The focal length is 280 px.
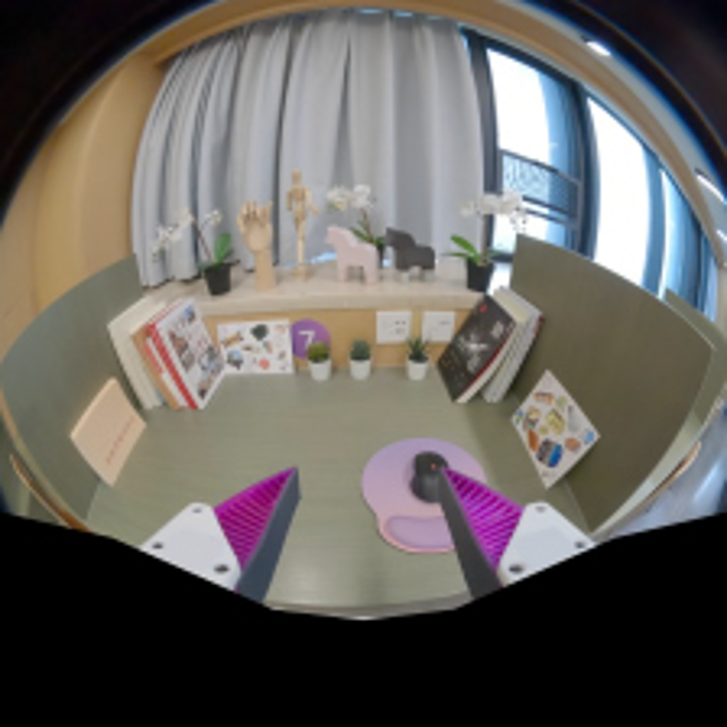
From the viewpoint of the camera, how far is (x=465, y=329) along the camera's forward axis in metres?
0.719

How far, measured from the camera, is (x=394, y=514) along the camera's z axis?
1.361ft

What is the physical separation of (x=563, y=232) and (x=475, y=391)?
1260mm

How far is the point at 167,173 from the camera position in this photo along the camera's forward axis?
0.696 metres

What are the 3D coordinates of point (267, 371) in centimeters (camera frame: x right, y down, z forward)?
(-26.9, 2.5, 76.2)

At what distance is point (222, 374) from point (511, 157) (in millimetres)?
1476

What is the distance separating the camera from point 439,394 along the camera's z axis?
696 millimetres

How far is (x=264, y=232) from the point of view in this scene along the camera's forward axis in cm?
64.4

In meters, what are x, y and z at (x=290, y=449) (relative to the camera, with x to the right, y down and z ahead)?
(-0.149, 0.176, 0.543)

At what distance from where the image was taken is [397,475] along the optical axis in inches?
19.10

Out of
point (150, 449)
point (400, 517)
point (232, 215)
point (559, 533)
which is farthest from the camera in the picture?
point (232, 215)

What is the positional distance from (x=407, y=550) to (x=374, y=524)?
0.073m

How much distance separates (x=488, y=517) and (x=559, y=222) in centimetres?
157.9

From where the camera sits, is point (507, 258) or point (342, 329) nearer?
point (342, 329)

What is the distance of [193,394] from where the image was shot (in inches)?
23.72

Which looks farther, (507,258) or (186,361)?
(507,258)

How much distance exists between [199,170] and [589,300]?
1.194 meters

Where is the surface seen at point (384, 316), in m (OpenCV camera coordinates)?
(0.052, -0.117, 0.715)

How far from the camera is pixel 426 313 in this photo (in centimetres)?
71.8

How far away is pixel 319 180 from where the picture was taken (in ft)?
2.842

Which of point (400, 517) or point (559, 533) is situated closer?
point (559, 533)

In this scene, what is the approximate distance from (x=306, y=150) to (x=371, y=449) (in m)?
0.980

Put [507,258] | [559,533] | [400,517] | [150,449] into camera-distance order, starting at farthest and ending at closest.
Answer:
[507,258], [150,449], [400,517], [559,533]
